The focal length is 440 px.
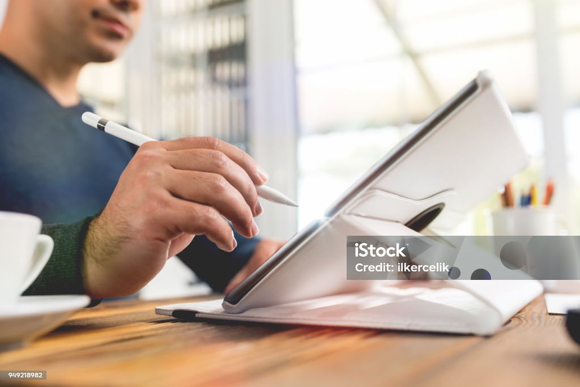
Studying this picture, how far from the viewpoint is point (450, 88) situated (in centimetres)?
180

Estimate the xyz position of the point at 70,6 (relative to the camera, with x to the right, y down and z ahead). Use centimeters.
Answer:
(-51, -44, 103)

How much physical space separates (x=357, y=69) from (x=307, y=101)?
25 centimetres

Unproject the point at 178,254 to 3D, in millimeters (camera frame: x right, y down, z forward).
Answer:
(-258, 142, 1019)

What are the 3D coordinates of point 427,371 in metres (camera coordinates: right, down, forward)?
(0.07, 0.09, 0.21)

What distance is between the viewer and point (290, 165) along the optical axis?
1.80 m

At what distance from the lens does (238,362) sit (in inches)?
9.4

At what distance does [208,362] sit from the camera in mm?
237

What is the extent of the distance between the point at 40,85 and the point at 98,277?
2.68ft

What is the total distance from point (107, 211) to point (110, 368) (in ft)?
0.80

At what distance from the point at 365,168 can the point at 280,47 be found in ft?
2.06

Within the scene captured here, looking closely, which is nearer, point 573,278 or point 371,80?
point 573,278

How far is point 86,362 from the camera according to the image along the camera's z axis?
24cm

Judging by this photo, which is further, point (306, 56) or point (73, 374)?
point (306, 56)

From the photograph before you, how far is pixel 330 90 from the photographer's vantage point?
202 cm

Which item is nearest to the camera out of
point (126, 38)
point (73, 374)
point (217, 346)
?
point (73, 374)

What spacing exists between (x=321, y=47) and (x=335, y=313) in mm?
1806

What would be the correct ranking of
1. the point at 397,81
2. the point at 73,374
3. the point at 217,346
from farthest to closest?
1. the point at 397,81
2. the point at 217,346
3. the point at 73,374

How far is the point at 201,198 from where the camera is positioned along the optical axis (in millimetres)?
393

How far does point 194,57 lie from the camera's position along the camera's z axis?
85.4 inches

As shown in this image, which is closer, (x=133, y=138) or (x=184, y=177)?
(x=184, y=177)

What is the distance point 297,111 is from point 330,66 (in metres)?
0.26

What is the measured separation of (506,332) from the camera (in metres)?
0.31
